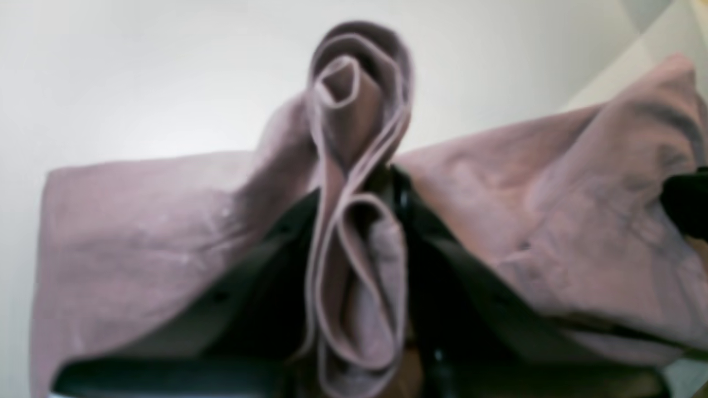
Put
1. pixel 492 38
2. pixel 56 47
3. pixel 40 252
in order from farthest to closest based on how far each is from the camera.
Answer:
pixel 492 38
pixel 56 47
pixel 40 252

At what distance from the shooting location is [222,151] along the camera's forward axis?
0.578ft

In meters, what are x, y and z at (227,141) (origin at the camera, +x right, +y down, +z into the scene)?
(-0.074, -0.034, 0.179)

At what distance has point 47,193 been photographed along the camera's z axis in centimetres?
15.8

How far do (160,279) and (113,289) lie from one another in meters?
0.02

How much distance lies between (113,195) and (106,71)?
88 millimetres

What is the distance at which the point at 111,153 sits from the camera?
0.555 feet

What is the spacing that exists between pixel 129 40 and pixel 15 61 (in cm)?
6.4

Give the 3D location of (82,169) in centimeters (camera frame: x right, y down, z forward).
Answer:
(-14.5, -1.6, 16.3)

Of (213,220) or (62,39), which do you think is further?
(62,39)

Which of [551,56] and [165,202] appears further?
[551,56]

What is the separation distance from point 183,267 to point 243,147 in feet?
0.24

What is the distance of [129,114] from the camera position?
17.7cm

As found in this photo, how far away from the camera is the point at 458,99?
217 millimetres

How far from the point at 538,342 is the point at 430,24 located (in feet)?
0.80

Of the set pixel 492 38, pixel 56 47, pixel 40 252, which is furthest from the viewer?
pixel 492 38

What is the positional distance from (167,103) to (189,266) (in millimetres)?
104

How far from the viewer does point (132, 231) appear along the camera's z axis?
14.2 cm

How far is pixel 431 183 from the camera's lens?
17.5 centimetres

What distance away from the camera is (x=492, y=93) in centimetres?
22.4

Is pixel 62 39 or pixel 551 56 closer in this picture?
pixel 62 39

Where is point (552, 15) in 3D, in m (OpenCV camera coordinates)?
(0.170, -0.157, 0.254)

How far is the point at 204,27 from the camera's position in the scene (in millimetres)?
200
